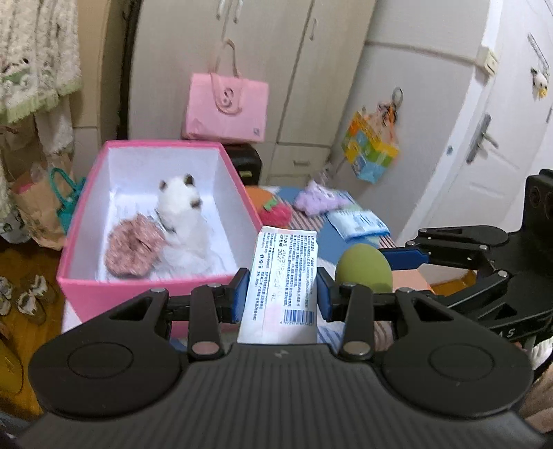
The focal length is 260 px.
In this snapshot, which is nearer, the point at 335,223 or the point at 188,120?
the point at 335,223

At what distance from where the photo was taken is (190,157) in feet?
1.357

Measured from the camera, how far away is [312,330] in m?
0.118

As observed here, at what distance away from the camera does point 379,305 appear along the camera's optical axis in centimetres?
9.1

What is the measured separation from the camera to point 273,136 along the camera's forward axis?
1207 millimetres

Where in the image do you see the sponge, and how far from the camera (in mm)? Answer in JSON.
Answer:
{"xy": [363, 267], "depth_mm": 164}

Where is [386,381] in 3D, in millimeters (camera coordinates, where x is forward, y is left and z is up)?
(47, -25, -40)

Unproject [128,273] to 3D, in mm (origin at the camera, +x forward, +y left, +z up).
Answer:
(265, 182, -73)

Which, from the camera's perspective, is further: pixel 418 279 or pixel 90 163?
pixel 90 163

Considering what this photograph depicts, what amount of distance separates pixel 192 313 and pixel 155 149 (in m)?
0.373

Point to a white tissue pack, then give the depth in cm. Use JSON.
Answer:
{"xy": [281, 279], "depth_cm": 13.9}

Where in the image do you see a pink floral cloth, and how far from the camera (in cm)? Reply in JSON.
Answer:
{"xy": [133, 247], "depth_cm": 28.2}

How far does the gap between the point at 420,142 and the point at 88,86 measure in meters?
1.388

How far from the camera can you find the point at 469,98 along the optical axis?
2.107 feet

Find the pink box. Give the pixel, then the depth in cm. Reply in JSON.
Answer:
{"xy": [103, 293], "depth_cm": 16.4}

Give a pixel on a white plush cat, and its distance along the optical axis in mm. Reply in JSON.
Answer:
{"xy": [179, 221], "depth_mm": 307}

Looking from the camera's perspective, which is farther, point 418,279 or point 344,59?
point 344,59

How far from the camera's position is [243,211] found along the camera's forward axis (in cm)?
32.4

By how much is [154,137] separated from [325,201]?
820mm

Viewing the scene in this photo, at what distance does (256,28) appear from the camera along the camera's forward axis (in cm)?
84.6

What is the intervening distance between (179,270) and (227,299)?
0.730ft

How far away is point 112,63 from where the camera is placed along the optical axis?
845mm
